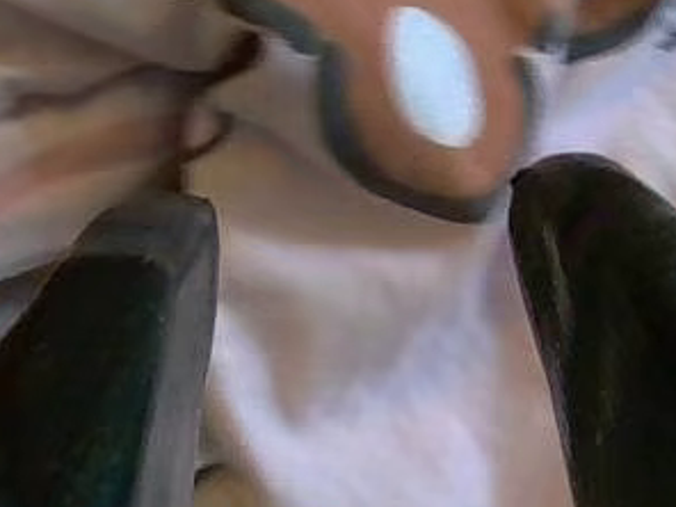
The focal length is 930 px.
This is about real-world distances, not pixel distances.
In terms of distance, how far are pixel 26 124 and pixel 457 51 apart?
0.127 m

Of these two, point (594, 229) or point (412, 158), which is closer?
point (594, 229)

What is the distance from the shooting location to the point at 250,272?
0.262m

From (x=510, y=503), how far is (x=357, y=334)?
0.072 meters

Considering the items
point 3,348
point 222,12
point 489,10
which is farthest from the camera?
point 489,10

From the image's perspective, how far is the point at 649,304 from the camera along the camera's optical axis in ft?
0.233

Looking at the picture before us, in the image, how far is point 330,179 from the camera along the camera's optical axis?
260 mm

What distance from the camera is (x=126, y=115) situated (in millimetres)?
270

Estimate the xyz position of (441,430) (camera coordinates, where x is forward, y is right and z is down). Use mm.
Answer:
(287, 31, 54)

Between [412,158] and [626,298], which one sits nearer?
[626,298]

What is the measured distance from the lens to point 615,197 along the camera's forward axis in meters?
0.088

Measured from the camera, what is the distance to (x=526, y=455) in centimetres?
29.3

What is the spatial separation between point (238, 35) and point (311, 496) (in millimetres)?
129

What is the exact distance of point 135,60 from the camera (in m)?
0.265

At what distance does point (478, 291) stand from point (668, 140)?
9.7 centimetres

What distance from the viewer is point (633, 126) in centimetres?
33.0

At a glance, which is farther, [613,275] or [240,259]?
[240,259]

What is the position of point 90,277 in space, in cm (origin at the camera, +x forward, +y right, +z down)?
(7.4, -2.0, 0.2)

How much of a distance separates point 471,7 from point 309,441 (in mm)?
136

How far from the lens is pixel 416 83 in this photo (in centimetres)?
25.1

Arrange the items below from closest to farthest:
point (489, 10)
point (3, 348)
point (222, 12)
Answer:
point (3, 348) < point (222, 12) < point (489, 10)

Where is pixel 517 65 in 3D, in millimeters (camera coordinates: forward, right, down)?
(279, 55, -58)
